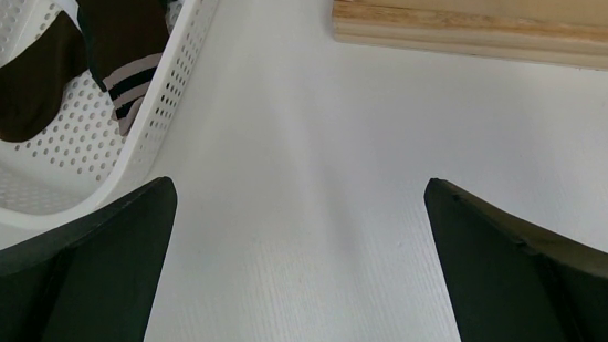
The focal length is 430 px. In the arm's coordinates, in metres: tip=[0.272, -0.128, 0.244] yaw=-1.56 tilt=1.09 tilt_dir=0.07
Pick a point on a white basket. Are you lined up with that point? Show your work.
White basket: at (40, 183)
Spot straight below the gripper: (338, 216)
Error right in the image ≈ -0.285 m
Error up in the image ≈ 0.029 m
Image right, in the arm's axes = (cos(yaw), sin(yaw)) = (cos(-1.56), sin(-1.56)) = (0.011, -1.000)
Image up, in the arm's axes = (-sin(yaw), cos(yaw)) = (1.000, 0.011)
Move = error right · image right + error up · image up = -0.285 · (0.011, -1.000) + 0.029 · (1.000, 0.011) = (0.026, 0.285) m
Target = tip + move = (0.272, -0.128) + (0.026, 0.285) = (0.298, 0.157) m
Length of the move = √(0.026² + 0.285²) = 0.286 m
Lined up (within 0.02 m)? 0.286 ≥ 0.02, so no
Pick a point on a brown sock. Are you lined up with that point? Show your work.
Brown sock: at (25, 89)
Spot straight below the gripper: (338, 216)
Error right in the image ≈ -0.311 m
Error up in the image ≈ 0.122 m
Image right, in the arm's axes = (cos(yaw), sin(yaw)) = (cos(-1.56), sin(-1.56)) = (0.011, -1.000)
Image up, in the arm's axes = (-sin(yaw), cos(yaw)) = (1.000, 0.011)
Move = error right · image right + error up · image up = -0.311 · (0.011, -1.000) + 0.122 · (1.000, 0.011) = (0.119, 0.312) m
Target = tip + move = (0.272, -0.128) + (0.119, 0.312) = (0.391, 0.184) m
Length of the move = √(0.119² + 0.312²) = 0.334 m
Lined up (within 0.02 m)? 0.334 ≥ 0.02, so no
